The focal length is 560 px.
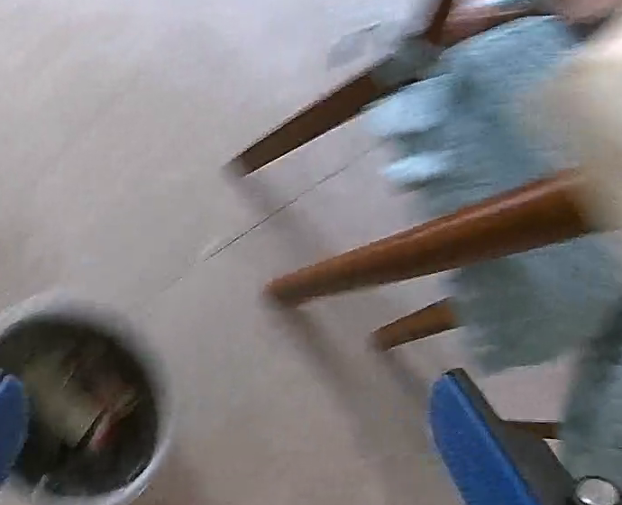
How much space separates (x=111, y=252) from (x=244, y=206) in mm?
236

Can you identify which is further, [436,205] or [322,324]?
[322,324]

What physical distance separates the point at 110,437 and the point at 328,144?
0.644 meters

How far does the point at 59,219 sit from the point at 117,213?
0.309ft

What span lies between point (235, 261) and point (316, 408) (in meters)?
0.275

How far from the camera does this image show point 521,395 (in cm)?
105.0

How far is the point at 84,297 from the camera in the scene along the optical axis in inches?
31.15

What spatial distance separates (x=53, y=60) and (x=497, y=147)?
736mm

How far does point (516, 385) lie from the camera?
1.050m

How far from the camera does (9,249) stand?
761 millimetres

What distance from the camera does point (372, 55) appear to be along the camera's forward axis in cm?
111.7

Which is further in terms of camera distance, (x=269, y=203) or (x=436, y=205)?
(x=269, y=203)

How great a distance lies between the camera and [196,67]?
95.3 centimetres

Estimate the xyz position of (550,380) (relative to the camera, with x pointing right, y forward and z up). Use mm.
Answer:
(514, 1089, -267)

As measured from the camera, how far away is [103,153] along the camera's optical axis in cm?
85.2

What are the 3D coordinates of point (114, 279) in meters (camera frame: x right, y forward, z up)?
(-0.299, 0.815, -0.041)

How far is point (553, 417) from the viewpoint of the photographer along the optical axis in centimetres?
107.2

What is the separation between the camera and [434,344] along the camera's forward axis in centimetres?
100.5

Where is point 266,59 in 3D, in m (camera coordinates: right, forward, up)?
(-0.078, 1.013, 0.366)

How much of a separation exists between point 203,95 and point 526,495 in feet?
3.099

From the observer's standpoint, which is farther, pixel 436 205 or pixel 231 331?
pixel 231 331
